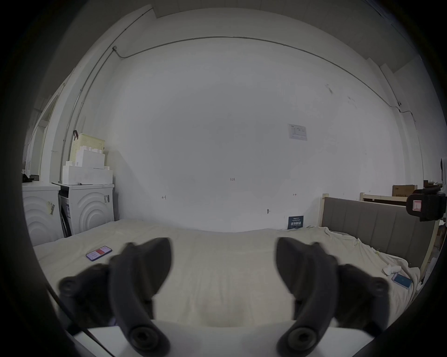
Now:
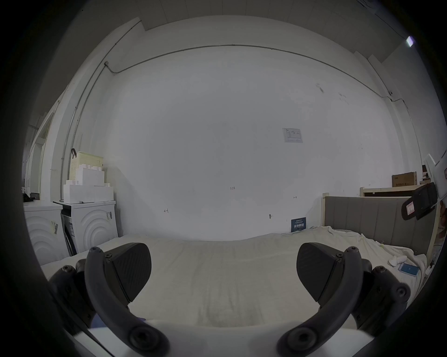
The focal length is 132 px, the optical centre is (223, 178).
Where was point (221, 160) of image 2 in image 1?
[223, 150]
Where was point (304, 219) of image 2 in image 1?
[301, 217]
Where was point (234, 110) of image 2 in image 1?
[240, 102]
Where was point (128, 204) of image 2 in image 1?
[127, 188]
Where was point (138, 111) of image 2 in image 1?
[144, 96]
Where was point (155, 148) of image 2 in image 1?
[158, 133]
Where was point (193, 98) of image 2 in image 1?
[200, 87]
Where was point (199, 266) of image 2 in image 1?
[192, 255]
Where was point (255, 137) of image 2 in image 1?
[259, 130]
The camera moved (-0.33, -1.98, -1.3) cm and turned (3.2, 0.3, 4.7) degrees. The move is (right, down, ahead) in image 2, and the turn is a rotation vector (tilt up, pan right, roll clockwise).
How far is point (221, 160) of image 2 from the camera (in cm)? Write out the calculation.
Match in image 1: (223, 150)
Lens distortion: small
With the camera's turn undone = (223, 150) rotated by (-3.2, -0.3, -4.7) degrees = (220, 158)
Disparity in y = 158 − 160 = -2 px, too small to triangulate
Depth by eye ≈ 121.1 cm
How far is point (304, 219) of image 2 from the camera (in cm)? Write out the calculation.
Match in image 1: (301, 217)
Lens distortion: too large to triangulate
Depth by eye ≈ 114.8 cm
